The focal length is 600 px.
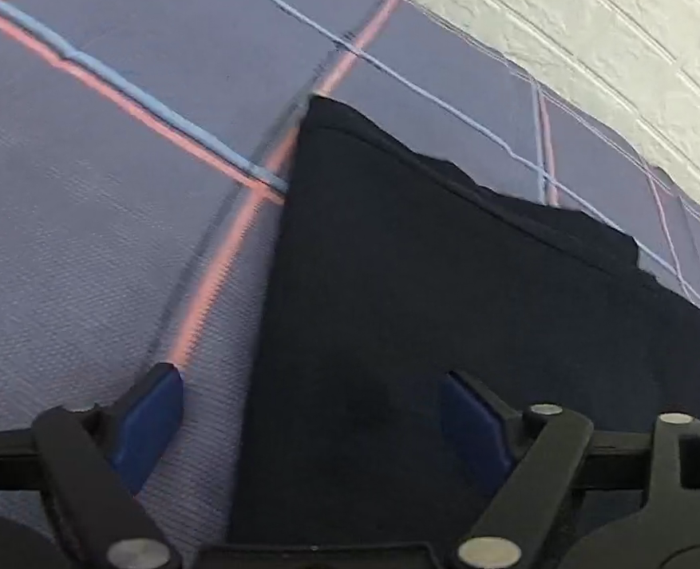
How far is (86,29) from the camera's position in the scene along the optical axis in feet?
0.75

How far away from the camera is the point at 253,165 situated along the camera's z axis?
0.774ft

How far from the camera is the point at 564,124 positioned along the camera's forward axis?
0.48m

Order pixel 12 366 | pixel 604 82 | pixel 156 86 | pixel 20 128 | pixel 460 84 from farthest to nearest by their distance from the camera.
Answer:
pixel 604 82 → pixel 460 84 → pixel 156 86 → pixel 20 128 → pixel 12 366

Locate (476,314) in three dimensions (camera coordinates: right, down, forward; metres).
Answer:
(0.049, 0.012, 0.228)

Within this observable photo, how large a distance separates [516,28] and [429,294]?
0.44m

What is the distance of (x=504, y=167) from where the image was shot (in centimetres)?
35.7

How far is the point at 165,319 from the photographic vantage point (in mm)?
173

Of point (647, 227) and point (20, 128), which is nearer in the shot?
point (20, 128)

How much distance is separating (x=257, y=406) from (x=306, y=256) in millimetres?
62

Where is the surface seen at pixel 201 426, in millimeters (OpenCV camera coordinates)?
(-40, 39, 156)

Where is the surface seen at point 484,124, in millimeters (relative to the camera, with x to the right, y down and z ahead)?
(90, -106, 383)

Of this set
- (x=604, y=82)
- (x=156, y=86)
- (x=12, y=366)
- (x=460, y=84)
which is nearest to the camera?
(x=12, y=366)

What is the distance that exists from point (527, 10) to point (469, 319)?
1.448 ft

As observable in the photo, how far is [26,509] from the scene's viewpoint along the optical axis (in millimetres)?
113

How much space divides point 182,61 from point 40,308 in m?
0.15

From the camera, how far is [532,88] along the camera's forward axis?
1.645 feet

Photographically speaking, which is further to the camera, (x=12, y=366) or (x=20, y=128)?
(x=20, y=128)

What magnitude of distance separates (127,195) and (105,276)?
3.5 cm

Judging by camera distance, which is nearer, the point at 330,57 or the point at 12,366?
the point at 12,366

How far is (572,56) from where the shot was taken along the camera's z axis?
562 millimetres

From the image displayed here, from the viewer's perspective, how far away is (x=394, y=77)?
0.35 m

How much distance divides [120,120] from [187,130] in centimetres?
2.8
